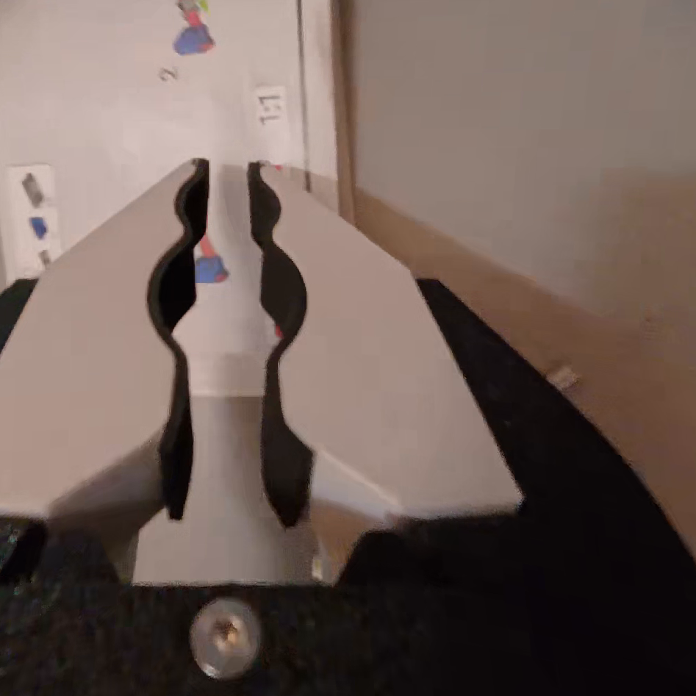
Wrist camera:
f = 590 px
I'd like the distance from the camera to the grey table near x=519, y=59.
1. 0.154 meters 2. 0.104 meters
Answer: 1
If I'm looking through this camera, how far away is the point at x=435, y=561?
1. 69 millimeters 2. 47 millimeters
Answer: 1
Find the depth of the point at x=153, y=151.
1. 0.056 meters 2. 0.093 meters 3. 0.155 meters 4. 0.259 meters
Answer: 3
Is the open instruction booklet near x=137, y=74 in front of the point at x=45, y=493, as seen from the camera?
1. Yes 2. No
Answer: 2
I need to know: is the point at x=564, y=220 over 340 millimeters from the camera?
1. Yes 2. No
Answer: 2
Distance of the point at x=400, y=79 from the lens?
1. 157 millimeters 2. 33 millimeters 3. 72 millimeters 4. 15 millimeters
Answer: 1
